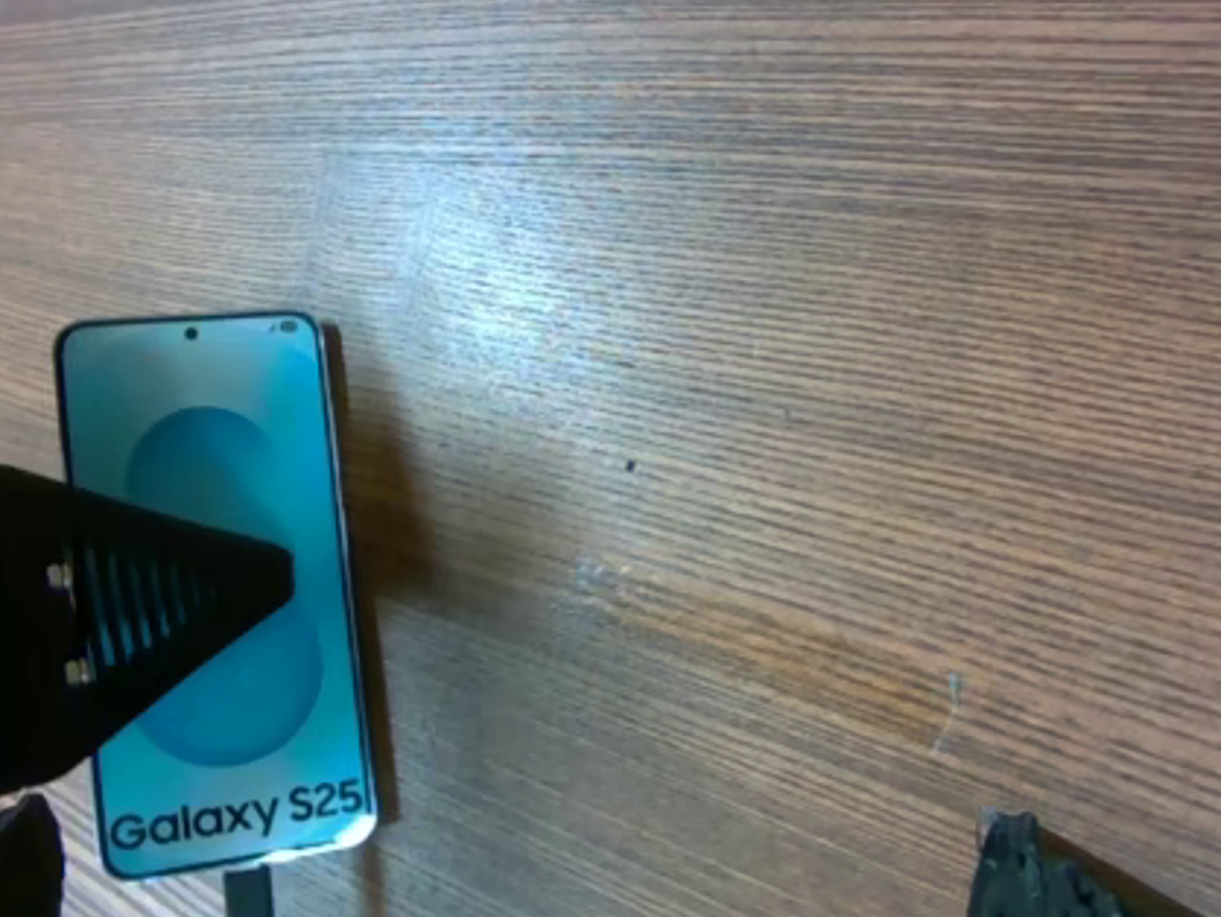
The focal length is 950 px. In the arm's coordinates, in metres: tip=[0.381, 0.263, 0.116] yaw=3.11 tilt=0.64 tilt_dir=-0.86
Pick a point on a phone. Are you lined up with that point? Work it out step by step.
Phone: at (232, 778)
Where the gripper would land if it went straight down: (778, 688)
Gap right in the picture ≈ -0.130 m
Gap up in the picture ≈ -0.029 m
Picture right, in the arm's axes = (cos(yaw), sin(yaw)) = (cos(3.11), sin(3.11)) = (-1.000, 0.032)
Picture up, in the arm's axes = (-sin(yaw), cos(yaw)) = (-0.032, -1.000)
Move = gap right * picture right + gap up * picture up = -0.130 * (-1.000, 0.032) + (-0.029) * (-0.032, -1.000) = (0.131, 0.025) m
Target = tip + move = (0.381, 0.263) + (0.131, 0.025) = (0.512, 0.288) m
Length of the move = sqrt(0.131^2 + 0.025^2) = 0.133 m
Lined up (within 0.02 m)? 0.133 >= 0.02, so no
